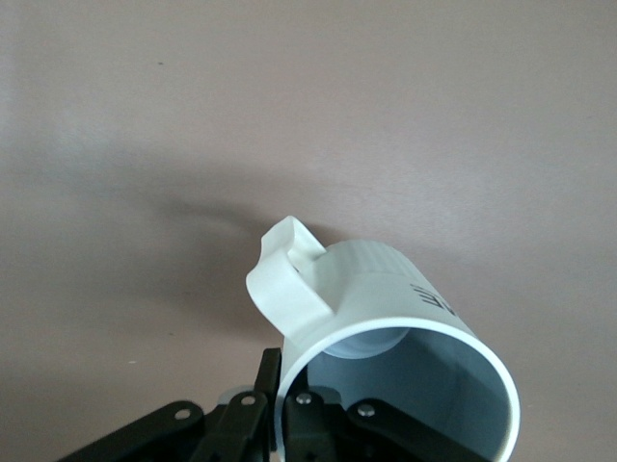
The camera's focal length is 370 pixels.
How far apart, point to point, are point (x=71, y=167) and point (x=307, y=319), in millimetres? roughly 240 mm
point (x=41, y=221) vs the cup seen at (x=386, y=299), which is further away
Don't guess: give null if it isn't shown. point (x=41, y=221)
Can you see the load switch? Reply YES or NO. NO
